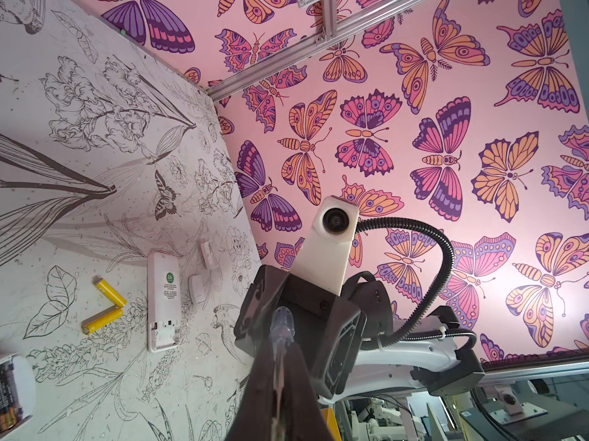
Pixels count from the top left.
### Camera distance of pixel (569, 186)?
69.2 centimeters

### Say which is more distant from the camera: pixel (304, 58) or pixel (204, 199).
pixel (304, 58)

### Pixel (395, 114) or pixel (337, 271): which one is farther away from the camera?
pixel (395, 114)

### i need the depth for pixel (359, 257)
80.8 centimeters

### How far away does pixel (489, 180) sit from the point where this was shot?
72.0 centimeters

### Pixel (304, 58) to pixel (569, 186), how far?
78.4 centimeters

